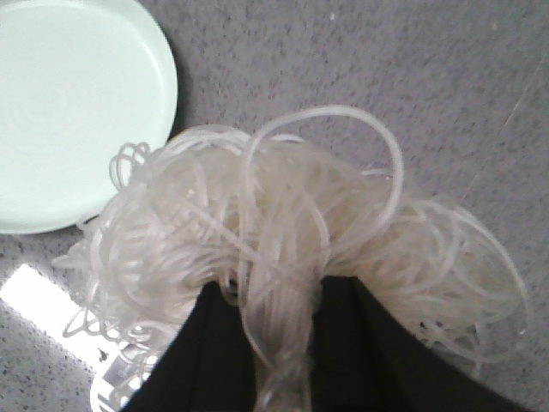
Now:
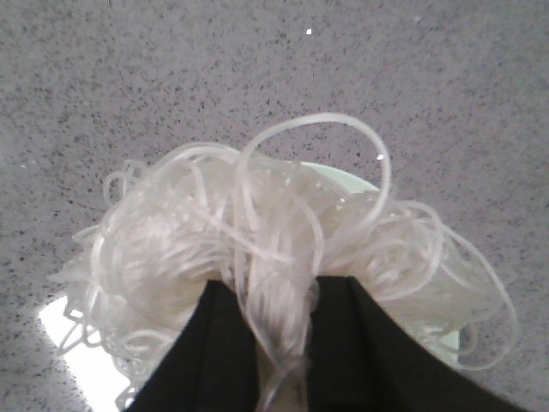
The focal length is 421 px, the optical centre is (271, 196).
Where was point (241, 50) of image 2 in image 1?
out of view
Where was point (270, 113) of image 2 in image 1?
out of view
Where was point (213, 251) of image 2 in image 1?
moved
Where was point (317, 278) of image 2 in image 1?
on the gripper
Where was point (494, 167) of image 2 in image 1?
out of view
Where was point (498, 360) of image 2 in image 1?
[228, 103]
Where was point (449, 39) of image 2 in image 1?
out of view
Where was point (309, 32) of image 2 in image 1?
out of view
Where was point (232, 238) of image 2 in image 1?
moved
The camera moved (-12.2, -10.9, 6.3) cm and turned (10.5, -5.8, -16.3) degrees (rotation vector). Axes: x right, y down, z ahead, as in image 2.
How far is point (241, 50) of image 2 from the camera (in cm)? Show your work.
Match in image 1: out of view, so can't triangulate
Estimated depth ≈ 33.4 cm
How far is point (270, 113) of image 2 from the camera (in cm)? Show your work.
Match in image 1: out of view, so can't triangulate
Estimated depth ≈ 31.2 cm
